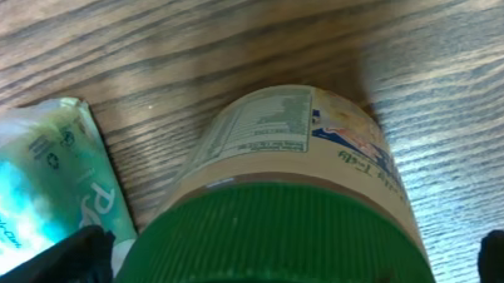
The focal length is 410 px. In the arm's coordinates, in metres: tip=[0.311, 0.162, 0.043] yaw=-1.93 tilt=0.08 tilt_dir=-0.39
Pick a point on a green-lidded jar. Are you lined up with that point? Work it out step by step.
Green-lidded jar: at (280, 246)
Spot straight below the gripper: (305, 152)
Gap right in the picture ≈ -0.004 m
Gap up in the picture ≈ 0.024 m (measured in the arm's xy plane; from this camera angle, the point appears below the landing spot)
Picture right, in the arm's axes = (cos(yaw), sin(yaw)) = (cos(-1.93), sin(-1.93)) = (-0.352, -0.936)
Picture up, in the arm's axes = (-sin(yaw), cos(yaw)) = (0.936, -0.352)
Move = gap right * picture right + gap up * picture up = -0.004 * (-0.352, -0.936) + 0.024 * (0.936, -0.352) = (0.024, -0.005) m
Target = tip + move = (0.311, 0.162) + (0.024, -0.005) = (0.335, 0.157) m
Length of the move = sqrt(0.024^2 + (-0.005)^2) = 0.025 m
Lined up (within 0.02 m)? 0.025 >= 0.02, so no
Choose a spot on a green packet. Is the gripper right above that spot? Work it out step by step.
Green packet: at (13, 184)
Spot straight below the gripper: (305, 152)
Gap right in the picture ≈ -0.069 m
Gap up in the picture ≈ 0.015 m (measured in the arm's xy plane; from this camera angle, the point appears below the landing spot)
Picture right, in the arm's axes = (cos(yaw), sin(yaw)) = (cos(-1.93), sin(-1.93)) = (-0.352, -0.936)
Picture up, in the arm's axes = (-sin(yaw), cos(yaw)) = (0.936, -0.352)
Move = gap right * picture right + gap up * picture up = -0.069 * (-0.352, -0.936) + 0.015 * (0.936, -0.352) = (0.038, 0.059) m
Target = tip + move = (0.311, 0.162) + (0.038, 0.059) = (0.349, 0.221) m
Length of the move = sqrt(0.038^2 + 0.059^2) = 0.070 m
Lined up (within 0.02 m)? 0.070 >= 0.02, so no
